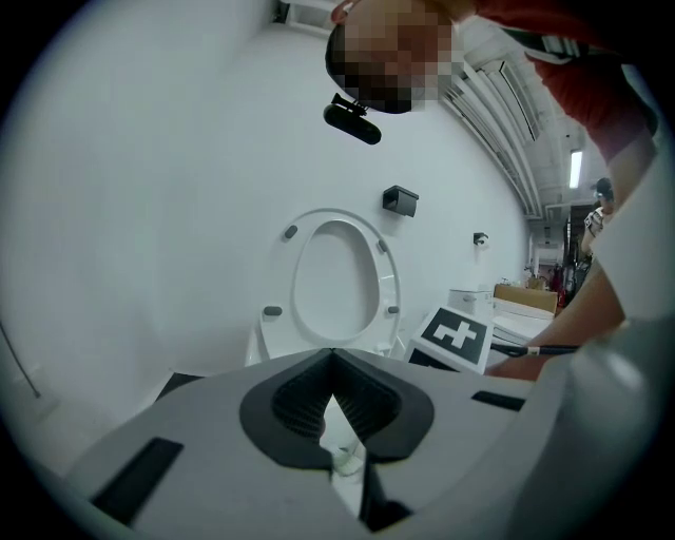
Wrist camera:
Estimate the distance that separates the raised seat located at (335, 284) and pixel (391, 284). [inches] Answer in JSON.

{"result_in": 6.4}

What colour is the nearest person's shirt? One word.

Red

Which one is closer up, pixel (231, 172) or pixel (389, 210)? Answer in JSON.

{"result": "pixel (231, 172)"}

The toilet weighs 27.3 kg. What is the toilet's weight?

27.3 kg

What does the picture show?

A gripper's fisheye view of a white toilet with its seat up against a white wall, with a person in a red shirt leaning in beside it.

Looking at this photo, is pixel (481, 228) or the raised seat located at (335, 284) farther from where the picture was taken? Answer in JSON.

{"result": "pixel (481, 228)"}

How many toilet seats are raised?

Just one

